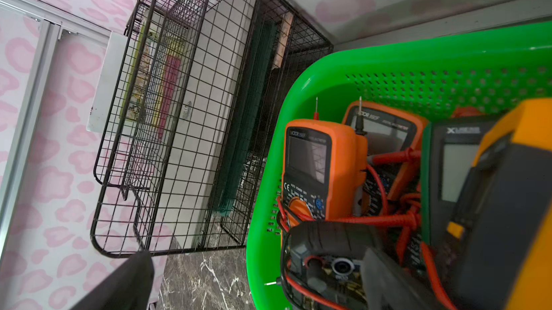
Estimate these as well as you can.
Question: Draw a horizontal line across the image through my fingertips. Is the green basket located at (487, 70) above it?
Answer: yes

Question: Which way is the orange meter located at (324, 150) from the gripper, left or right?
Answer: right

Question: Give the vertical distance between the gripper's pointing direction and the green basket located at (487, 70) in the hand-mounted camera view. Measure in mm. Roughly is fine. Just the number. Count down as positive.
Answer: -60

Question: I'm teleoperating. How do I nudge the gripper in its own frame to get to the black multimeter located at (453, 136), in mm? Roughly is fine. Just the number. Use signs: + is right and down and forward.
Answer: [124, -24, 66]

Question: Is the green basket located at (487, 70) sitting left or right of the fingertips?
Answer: right

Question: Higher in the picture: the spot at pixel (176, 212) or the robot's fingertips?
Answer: the spot at pixel (176, 212)

